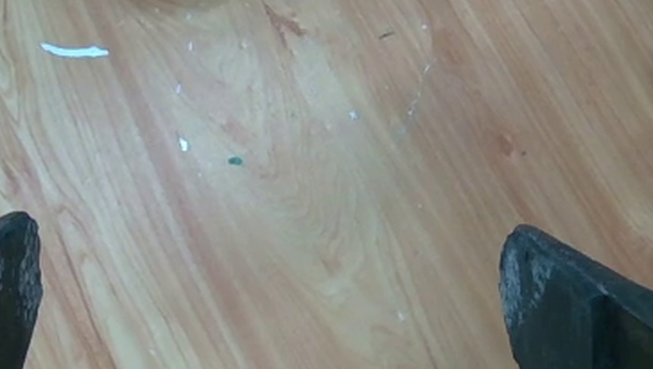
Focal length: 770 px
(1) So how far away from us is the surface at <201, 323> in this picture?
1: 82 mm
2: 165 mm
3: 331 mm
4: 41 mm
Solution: 3
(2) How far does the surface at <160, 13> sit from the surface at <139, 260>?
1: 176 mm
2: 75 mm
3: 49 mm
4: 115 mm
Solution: 4
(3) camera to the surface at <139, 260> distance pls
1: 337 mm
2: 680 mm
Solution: 1
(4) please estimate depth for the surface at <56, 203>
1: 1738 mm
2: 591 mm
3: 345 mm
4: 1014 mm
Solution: 3
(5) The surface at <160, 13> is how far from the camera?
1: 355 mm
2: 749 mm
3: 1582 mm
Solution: 1
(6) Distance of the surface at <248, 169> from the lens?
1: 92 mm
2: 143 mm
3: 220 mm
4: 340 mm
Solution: 4
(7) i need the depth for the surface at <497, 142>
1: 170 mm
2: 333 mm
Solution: 2
